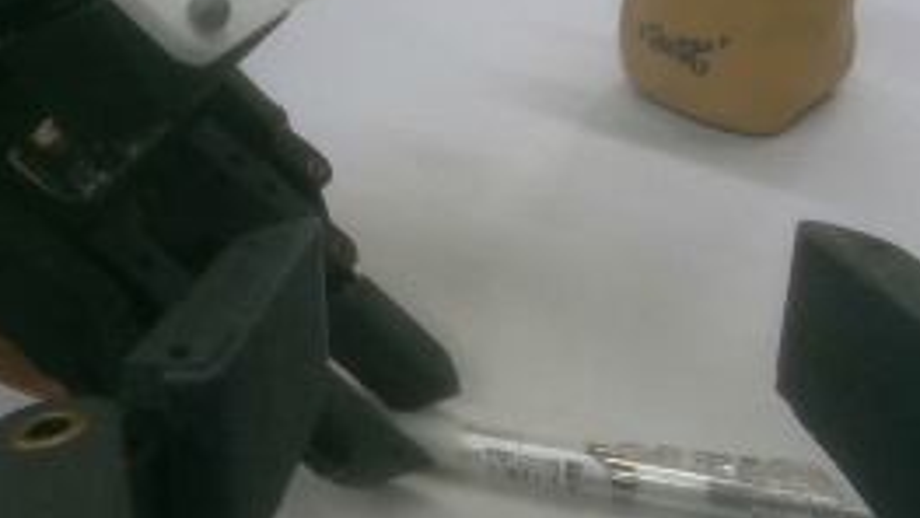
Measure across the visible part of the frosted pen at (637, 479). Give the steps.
Real size ≈ 1.2 cm
Edges: (633, 502), (643, 447)
Apparent size = √((643 − 633)² + (502 − 447)²) = 56 px
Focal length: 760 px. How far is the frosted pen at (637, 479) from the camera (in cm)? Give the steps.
Depth = focal length × real size ÷ apparent size = 760 × 1.2 ÷ 56 = 16.3 cm
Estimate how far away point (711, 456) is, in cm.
17.5
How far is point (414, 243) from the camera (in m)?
0.26
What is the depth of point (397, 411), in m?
0.20
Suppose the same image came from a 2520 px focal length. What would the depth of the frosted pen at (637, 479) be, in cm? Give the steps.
Depth = focal length × real size ÷ apparent size = 2520 × 1.2 ÷ 56 = 54.0 cm
